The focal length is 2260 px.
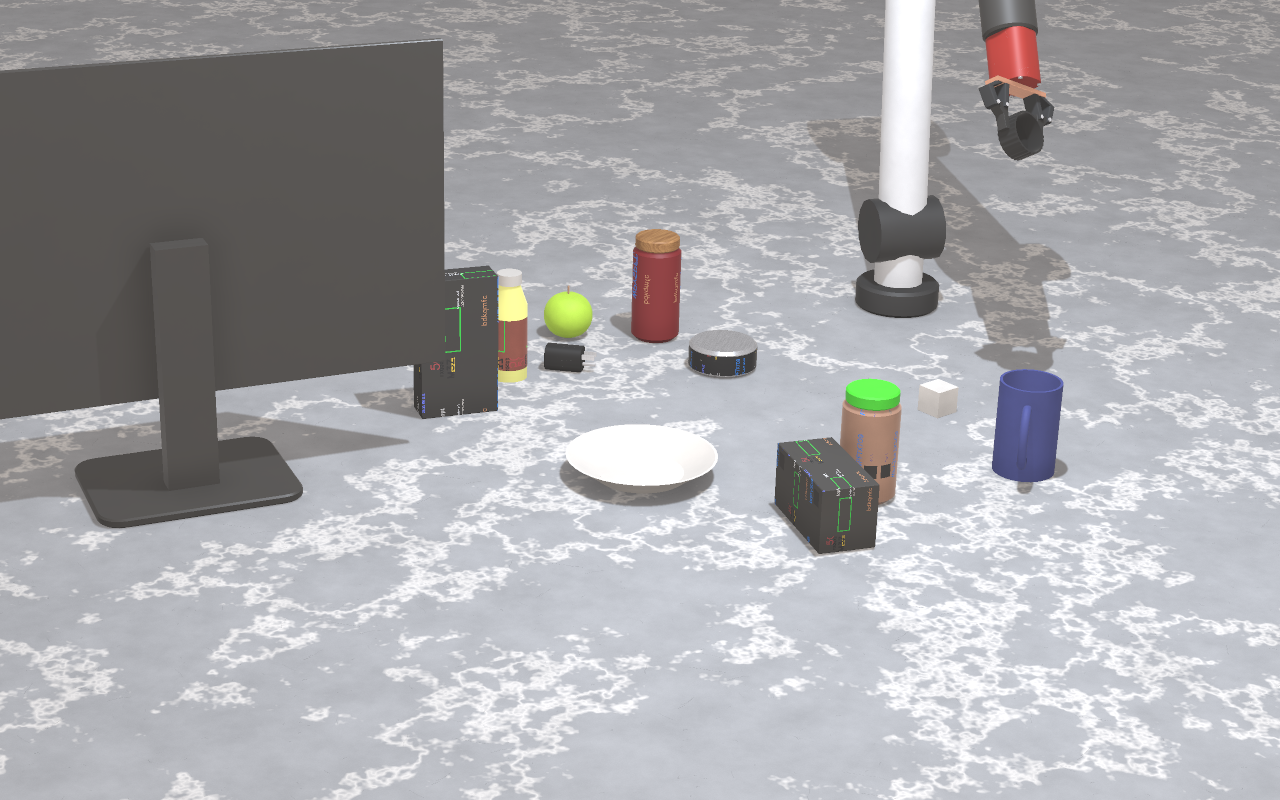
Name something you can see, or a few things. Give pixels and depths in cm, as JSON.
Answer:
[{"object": "jar", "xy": [873, 430], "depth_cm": 240.7}, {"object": "monitor", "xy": [215, 248], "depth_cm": 236.3}]

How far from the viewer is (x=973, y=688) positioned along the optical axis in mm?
2084

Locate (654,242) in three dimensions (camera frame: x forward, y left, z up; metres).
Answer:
(2.834, -0.018, 0.197)

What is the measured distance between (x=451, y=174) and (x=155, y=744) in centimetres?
172.8

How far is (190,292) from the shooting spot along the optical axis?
2342 millimetres

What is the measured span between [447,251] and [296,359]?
780 mm

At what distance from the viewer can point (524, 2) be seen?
4.71m

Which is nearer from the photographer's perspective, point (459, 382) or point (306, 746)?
point (306, 746)

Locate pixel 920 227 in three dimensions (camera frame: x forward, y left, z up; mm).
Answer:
(2967, -368, 226)

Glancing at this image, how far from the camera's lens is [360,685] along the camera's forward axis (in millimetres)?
2059

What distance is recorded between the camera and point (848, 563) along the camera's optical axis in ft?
7.60

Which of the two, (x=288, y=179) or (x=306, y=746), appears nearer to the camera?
(x=306, y=746)

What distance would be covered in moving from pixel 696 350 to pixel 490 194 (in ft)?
2.57

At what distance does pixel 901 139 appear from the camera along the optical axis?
9.635ft

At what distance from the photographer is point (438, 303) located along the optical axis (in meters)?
2.49

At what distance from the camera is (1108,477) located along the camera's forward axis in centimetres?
253.4

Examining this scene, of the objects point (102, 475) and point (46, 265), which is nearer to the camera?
point (46, 265)

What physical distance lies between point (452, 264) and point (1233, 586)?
1.27 metres
